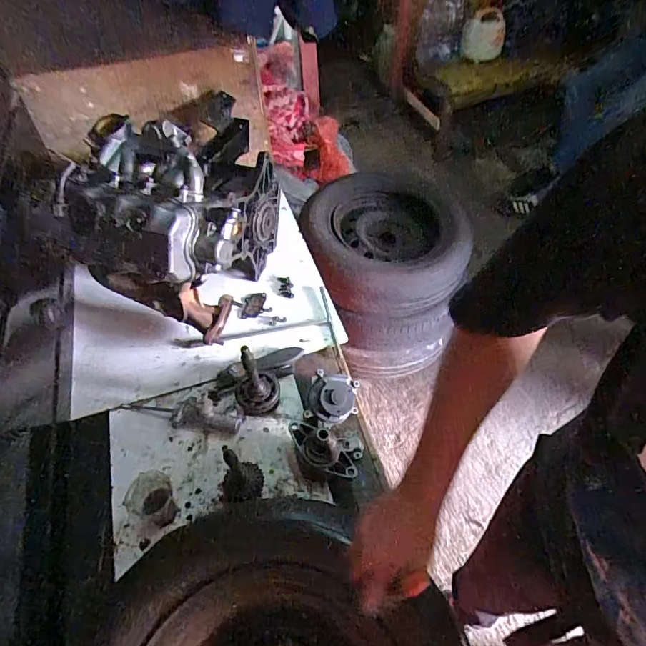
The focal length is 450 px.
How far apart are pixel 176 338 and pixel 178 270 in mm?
266

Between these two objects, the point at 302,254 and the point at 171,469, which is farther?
the point at 302,254

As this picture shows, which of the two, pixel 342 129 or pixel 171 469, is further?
pixel 342 129

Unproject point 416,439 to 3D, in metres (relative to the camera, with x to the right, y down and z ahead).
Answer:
(0.308, 0.384, 1.484)

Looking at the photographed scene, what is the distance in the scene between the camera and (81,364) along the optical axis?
90.7 cm

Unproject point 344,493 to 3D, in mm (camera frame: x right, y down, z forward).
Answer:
(35, 286, 754)

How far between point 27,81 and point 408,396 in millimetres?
1357

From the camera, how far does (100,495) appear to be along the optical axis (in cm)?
76.0

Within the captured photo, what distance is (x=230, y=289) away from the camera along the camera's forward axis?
1.011 m

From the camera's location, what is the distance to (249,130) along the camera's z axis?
3.643 feet

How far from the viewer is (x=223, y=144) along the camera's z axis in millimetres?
1097

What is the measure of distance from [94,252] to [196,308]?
20.3cm

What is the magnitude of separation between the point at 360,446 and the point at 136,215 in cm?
53.4

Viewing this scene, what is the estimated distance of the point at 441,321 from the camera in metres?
1.340

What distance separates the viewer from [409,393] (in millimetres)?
1584

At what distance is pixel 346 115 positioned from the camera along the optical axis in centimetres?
220.9

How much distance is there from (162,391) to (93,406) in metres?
0.127

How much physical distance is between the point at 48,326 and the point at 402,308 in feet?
2.879

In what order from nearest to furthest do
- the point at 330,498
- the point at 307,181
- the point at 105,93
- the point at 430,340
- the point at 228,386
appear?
1. the point at 330,498
2. the point at 228,386
3. the point at 105,93
4. the point at 430,340
5. the point at 307,181

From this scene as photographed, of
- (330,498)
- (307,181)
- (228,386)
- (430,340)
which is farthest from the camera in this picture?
(307,181)

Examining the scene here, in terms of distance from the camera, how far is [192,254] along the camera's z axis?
0.751 m

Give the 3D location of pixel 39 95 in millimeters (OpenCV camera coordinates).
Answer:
(-608, -488, 963)
